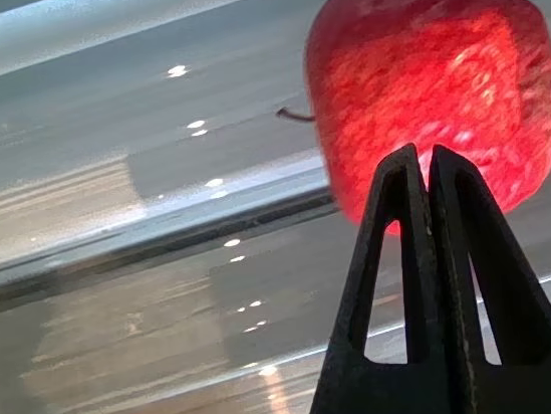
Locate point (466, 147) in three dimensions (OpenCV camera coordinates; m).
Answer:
(0.044, -0.014, 0.143)

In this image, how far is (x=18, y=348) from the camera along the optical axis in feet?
1.033

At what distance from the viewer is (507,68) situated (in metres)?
0.144

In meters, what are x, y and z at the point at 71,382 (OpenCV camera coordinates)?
(-0.090, 0.079, 0.309)

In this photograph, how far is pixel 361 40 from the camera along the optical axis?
14.6cm

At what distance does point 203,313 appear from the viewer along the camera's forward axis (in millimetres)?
301

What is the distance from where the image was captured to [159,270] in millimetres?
307

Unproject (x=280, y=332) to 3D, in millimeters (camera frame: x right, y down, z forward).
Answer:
(3, 55, 292)

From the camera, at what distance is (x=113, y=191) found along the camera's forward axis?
264mm

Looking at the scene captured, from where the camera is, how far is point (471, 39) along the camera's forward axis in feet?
0.465

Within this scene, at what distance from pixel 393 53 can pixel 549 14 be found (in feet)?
0.430

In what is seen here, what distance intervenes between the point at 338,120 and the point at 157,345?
0.615 ft

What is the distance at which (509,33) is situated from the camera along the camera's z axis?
0.474ft

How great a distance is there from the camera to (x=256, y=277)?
11.72 inches
